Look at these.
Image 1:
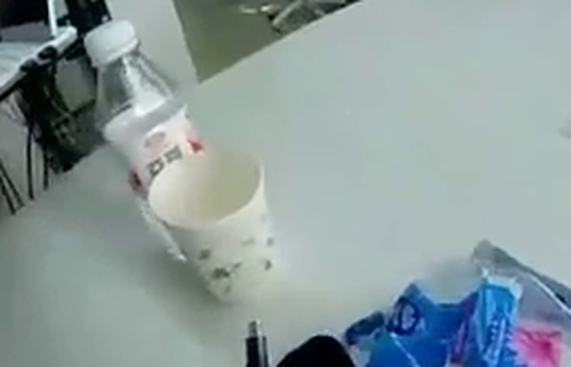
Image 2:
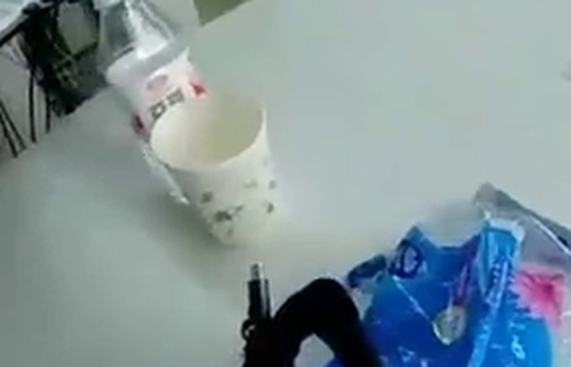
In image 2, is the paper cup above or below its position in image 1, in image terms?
above
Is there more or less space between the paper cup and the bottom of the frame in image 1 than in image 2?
less
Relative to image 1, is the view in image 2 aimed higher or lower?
lower
